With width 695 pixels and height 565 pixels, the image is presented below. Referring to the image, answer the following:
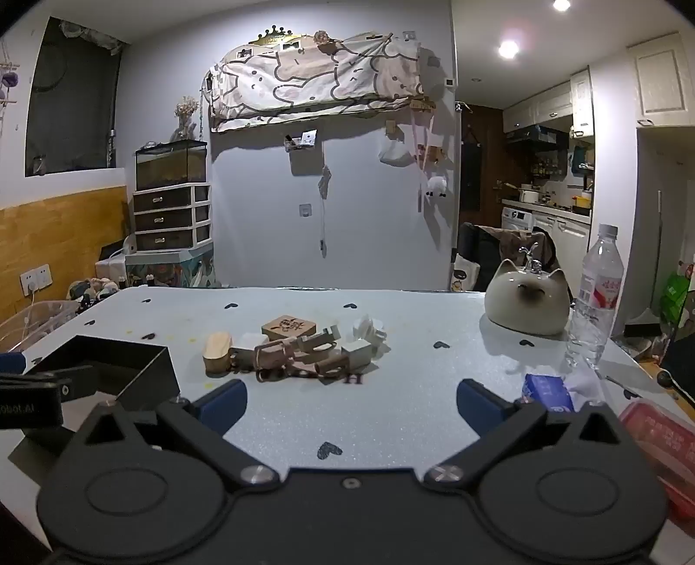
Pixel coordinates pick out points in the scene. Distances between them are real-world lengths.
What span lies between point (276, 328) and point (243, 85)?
4.125 feet

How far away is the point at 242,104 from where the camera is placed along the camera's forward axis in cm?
118.7

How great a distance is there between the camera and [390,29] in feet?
3.484

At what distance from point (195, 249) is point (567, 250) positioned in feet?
7.470

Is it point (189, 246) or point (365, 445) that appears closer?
point (365, 445)

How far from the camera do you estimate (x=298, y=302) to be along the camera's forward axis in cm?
68.4

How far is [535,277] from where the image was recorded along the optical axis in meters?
0.535

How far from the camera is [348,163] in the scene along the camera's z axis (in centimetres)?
131.1

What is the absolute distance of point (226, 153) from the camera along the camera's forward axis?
4.305ft

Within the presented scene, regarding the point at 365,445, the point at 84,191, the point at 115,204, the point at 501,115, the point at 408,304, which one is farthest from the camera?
the point at 501,115

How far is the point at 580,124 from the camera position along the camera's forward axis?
1.526 meters

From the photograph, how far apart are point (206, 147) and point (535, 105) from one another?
2652 millimetres

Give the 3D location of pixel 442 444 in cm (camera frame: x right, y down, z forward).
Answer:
(9.4, 14.9, 30.9)

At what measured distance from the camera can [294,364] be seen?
1.424ft

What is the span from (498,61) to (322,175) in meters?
1.658

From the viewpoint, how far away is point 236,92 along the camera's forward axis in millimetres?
1168

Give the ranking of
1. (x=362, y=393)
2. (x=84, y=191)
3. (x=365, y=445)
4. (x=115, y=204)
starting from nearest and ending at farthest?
(x=365, y=445)
(x=362, y=393)
(x=84, y=191)
(x=115, y=204)

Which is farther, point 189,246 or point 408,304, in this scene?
point 189,246

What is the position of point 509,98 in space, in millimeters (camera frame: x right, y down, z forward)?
(1490, -1944, 2388)

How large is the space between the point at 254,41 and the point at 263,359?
1503 millimetres

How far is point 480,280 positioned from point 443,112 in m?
0.745

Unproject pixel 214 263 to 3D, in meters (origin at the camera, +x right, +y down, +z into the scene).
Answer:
(-0.683, -0.194, 1.488)

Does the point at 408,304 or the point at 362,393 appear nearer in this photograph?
the point at 362,393
